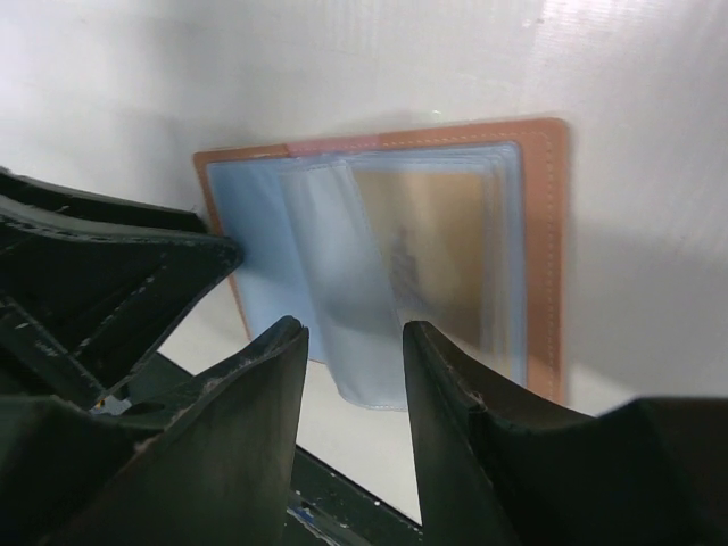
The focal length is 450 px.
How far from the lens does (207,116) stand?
19.2cm

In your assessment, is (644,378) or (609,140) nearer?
(609,140)

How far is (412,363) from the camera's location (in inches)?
5.16

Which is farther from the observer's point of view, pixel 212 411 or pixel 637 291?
pixel 637 291

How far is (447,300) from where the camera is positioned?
15.7 cm

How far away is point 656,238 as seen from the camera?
11.9 centimetres

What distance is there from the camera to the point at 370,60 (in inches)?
5.62

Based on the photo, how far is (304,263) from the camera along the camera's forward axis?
0.183m

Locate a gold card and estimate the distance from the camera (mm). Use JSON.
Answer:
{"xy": [438, 243], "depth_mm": 149}

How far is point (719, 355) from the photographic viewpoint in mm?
123

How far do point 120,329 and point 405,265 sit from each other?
0.109m

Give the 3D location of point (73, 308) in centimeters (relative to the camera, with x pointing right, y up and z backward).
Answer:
(-10.0, -1.4, -15.3)

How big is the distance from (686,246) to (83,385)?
0.640 feet

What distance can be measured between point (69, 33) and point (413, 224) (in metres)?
0.205

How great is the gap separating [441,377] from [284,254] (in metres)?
0.117

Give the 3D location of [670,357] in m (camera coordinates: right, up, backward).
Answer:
(0.091, -0.026, -0.130)

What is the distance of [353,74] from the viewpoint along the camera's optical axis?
148 millimetres
